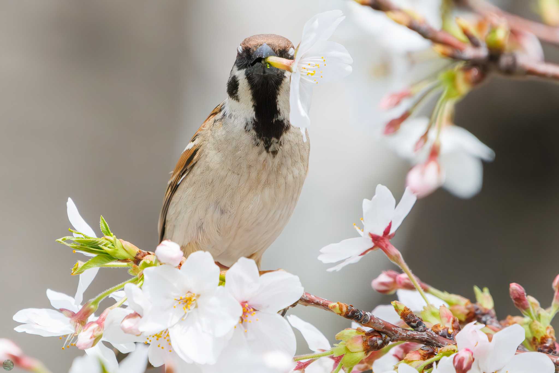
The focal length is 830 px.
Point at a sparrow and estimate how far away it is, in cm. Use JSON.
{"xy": [240, 163], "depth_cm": 35.2}
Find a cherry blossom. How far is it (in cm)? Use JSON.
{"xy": [314, 65], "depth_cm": 25.0}
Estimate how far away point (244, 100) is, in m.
0.35
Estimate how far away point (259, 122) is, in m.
0.35
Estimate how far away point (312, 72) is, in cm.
24.8
